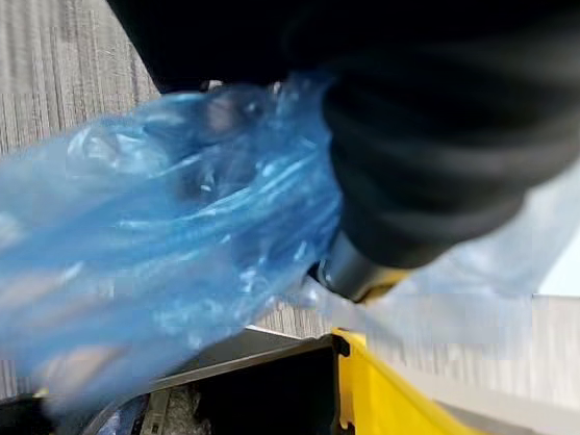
How far from the camera would you say pixel 46,73 is? [centimetres] Round it.
about 51cm
Is pixel 30,64 nearer the camera than pixel 531,61 is? Yes or no?
no
Pixel 327,224 — depth? [centimetres] Round it.
about 11cm
Pixel 371,207 is how far from the camera? [centimetres] Round it.
about 6cm
I'm wondering how far pixel 371,207 is from pixel 327,224. [centimetres] Round it.
about 4cm
Of the two, pixel 415,245 and pixel 254,104, which one is farther back?
pixel 254,104
how far is pixel 30,64 from pixel 415,245 in real life
[centimetres] Round it.
about 64cm
